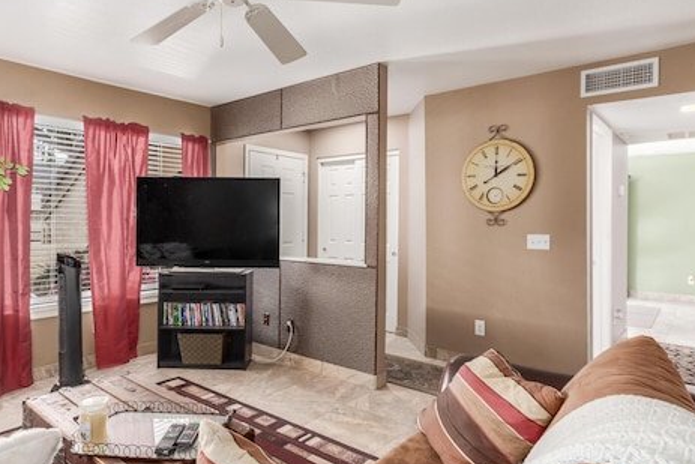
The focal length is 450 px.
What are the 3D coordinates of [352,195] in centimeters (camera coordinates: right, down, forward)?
(3, -45, 555)

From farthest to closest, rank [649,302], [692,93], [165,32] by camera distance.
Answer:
[649,302] > [692,93] > [165,32]

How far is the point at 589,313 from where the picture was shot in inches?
144

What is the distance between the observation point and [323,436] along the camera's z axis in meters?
2.80

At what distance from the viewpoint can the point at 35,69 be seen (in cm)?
339

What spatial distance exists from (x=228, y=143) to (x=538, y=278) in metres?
3.28

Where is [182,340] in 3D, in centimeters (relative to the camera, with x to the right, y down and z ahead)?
(-145, 94, 382)

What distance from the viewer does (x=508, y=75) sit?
12.7 feet

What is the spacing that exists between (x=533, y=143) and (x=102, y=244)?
376cm

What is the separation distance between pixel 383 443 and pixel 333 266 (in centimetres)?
152

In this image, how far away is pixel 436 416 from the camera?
1801 mm

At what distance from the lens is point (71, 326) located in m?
3.12

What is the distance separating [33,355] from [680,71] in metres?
5.21

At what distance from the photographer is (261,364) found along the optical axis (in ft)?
13.4

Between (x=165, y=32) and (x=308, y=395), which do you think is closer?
(x=165, y=32)

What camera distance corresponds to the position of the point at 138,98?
4.10m

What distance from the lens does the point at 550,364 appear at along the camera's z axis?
3.80 m

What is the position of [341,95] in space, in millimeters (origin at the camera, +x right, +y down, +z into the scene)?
(-63, -1129, 3710)

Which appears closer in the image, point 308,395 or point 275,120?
point 308,395

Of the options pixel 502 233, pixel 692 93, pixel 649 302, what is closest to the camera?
pixel 692 93

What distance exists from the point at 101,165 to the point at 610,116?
436 cm

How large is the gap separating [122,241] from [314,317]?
186 centimetres

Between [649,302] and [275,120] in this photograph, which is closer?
[275,120]
